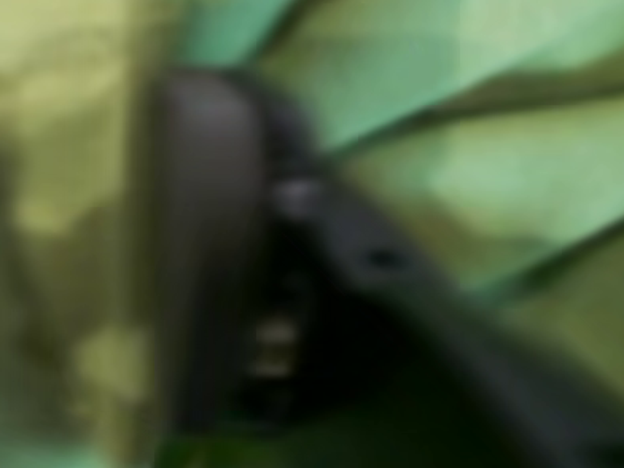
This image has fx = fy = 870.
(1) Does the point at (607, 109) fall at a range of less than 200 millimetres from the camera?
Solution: Yes.
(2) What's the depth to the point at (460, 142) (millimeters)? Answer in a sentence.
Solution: The camera's distance to the point at (460, 142) comes out to 117 millimetres.
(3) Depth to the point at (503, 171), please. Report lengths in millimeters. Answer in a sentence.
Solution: The point at (503, 171) is at a depth of 118 millimetres.
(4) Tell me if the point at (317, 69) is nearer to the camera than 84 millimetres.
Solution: No.
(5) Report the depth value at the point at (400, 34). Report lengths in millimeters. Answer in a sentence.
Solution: The camera sees the point at (400, 34) at a depth of 111 millimetres.
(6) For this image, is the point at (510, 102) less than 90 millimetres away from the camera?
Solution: No.
